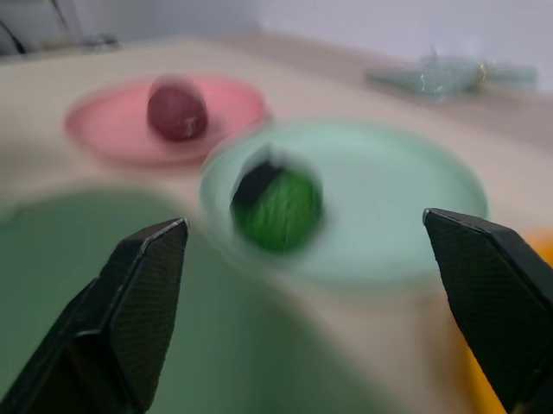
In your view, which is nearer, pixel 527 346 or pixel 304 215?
pixel 527 346

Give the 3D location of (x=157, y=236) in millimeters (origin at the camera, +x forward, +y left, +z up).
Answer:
(78, 26, -7)

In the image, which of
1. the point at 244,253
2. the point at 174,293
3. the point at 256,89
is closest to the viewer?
the point at 174,293

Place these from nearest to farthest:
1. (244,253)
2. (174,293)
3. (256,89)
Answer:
1. (174,293)
2. (244,253)
3. (256,89)

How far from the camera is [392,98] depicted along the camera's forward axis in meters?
0.454

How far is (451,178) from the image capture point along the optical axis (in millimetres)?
258

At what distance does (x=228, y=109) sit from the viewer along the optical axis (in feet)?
1.269

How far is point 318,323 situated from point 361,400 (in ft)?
0.131

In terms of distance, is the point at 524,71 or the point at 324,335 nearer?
the point at 324,335

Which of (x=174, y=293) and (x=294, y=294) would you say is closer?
(x=174, y=293)

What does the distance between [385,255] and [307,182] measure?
0.210ft

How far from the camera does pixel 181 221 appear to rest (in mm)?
94

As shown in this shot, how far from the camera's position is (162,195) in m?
0.258

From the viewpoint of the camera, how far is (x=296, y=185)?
200mm

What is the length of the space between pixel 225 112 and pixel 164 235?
32.4 centimetres

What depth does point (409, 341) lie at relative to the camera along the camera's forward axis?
162 mm

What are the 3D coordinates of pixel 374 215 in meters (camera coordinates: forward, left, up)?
(0.237, -0.071, -0.006)

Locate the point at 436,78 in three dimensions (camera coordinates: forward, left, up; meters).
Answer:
(0.467, -0.226, 0.176)

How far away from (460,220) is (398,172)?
0.207 meters

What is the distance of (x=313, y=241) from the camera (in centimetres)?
21.4

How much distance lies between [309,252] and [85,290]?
153mm

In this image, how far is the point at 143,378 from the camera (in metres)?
0.068
